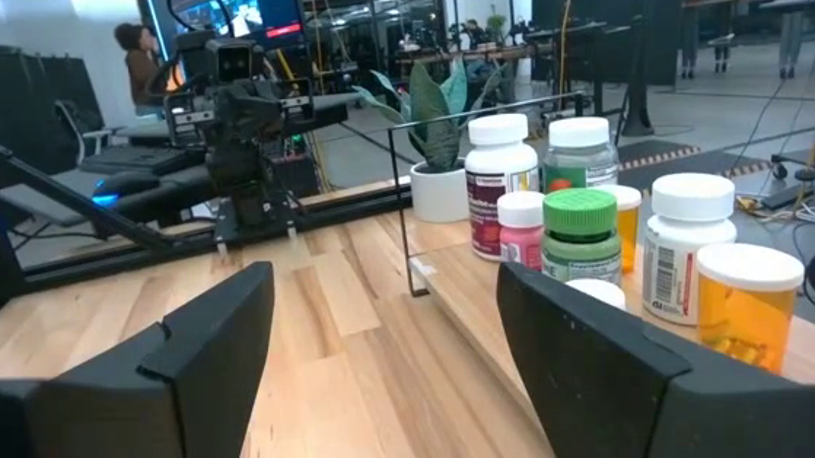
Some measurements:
### How far do I need to slide sideways to line up with the pink-labelled bottle located at <519, 204>?
4.8 inches to the right

### How far does the TCP still need to travel forward to reach the level of the white cap located at <691, 196>?
7.1 inches

### Is the white cap located at <691, 196> left or right of the robot hand?
right

### Along the approach direction, how far must the gripper still advance to reach the pink-labelled bottle located at <519, 204>?
9.8 inches

